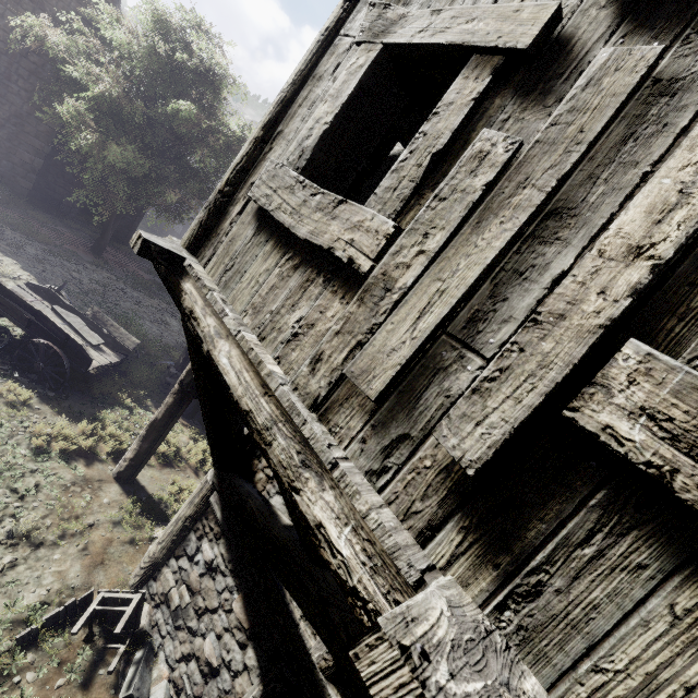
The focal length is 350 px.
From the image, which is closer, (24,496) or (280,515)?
(280,515)

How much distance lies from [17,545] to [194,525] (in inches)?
95.6

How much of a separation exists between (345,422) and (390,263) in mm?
766

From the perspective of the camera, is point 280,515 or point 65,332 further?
point 65,332

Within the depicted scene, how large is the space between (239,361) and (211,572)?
4164 millimetres

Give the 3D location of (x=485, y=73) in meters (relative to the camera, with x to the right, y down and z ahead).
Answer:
(0.65, -1.31, 1.66)

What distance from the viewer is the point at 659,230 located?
1.09 metres

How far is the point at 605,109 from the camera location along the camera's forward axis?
131 centimetres

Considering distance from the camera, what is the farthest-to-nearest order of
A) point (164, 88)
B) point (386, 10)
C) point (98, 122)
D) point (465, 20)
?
point (164, 88)
point (98, 122)
point (386, 10)
point (465, 20)

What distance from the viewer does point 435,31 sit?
1868 millimetres

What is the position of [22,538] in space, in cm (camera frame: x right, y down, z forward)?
(-471, 273, 504)

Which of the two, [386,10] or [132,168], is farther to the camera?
[132,168]

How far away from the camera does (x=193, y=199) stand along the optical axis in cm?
1467

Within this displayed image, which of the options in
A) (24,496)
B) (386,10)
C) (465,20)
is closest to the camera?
(465,20)

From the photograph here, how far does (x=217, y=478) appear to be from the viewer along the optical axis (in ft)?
14.8

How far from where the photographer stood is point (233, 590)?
4.40m

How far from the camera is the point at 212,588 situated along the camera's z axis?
461cm

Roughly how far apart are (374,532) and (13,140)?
2487cm

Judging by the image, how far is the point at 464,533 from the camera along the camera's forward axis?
1200 mm

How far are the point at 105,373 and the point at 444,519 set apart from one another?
433 inches

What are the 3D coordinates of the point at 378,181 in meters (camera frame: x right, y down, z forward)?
(0.47, -2.63, 5.49)

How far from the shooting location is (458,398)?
4.38ft

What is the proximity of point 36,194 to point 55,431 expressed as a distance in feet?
63.2
